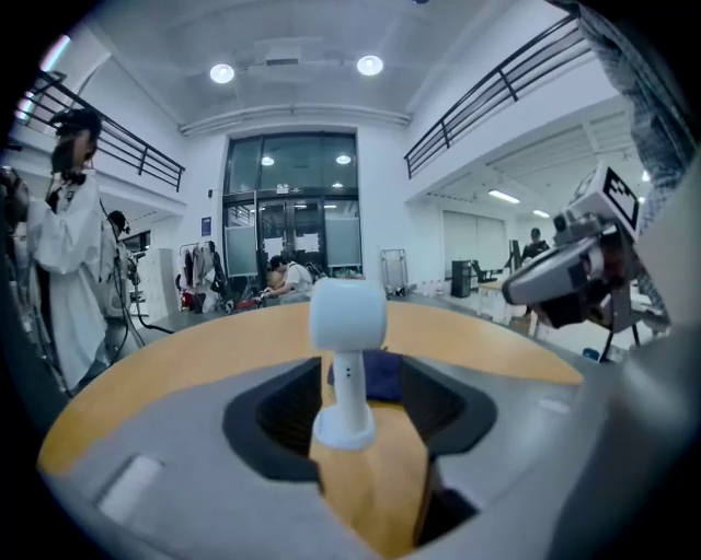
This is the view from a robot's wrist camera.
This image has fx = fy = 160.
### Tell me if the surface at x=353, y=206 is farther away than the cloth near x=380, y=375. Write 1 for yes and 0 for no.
1

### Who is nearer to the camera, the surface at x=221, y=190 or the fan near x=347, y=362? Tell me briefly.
It's the fan near x=347, y=362.

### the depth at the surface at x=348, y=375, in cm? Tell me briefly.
Depth: 11 cm.

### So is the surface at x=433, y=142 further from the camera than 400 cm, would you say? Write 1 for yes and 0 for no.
0

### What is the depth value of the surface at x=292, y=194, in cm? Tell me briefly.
Looks like 308 cm.

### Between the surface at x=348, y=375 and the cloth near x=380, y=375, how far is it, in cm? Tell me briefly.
It comes to 13 cm.

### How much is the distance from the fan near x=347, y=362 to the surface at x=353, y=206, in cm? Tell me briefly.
368 cm

